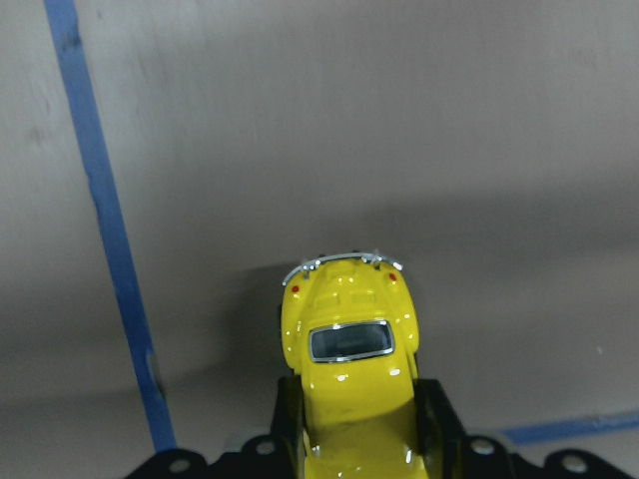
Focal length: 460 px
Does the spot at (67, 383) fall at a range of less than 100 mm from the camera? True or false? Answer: false
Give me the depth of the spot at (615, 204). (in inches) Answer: about 7.6 in
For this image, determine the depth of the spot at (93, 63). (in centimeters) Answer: about 17.2 cm
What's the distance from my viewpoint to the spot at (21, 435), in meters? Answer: about 0.212 m
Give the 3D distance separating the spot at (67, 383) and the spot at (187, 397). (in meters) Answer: about 0.053 m
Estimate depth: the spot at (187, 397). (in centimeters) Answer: about 21.0 cm
